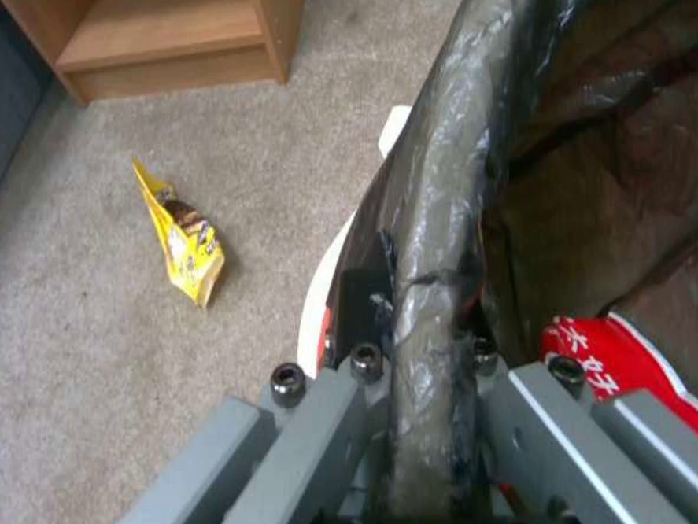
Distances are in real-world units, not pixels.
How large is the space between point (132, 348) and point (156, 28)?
0.400 m

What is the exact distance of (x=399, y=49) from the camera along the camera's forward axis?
0.607 meters

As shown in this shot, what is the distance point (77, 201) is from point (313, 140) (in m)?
0.375

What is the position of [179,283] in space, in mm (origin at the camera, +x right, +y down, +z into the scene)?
(-209, 20, 481)

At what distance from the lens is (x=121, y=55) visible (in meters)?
0.624

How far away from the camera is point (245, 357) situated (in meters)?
0.438

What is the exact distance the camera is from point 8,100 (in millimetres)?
668

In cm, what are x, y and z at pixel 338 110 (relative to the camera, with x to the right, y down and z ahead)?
(-1.4, -16.5, 57.5)

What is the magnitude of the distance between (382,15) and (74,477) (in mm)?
641

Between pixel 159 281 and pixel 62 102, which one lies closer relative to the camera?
pixel 159 281

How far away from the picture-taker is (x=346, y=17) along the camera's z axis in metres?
0.667

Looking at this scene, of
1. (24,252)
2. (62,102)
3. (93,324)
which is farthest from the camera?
(62,102)

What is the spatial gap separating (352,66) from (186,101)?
28.0 centimetres

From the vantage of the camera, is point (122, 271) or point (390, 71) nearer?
point (122, 271)

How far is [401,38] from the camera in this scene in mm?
618

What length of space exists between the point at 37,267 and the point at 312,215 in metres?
0.408

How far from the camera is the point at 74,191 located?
611 mm

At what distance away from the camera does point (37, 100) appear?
0.724m

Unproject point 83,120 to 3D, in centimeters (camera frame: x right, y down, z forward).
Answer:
(-46.7, -18.6, 68.6)

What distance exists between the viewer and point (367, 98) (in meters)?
0.575

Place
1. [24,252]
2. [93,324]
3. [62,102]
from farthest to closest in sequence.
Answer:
[62,102] > [24,252] > [93,324]

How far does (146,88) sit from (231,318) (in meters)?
0.405
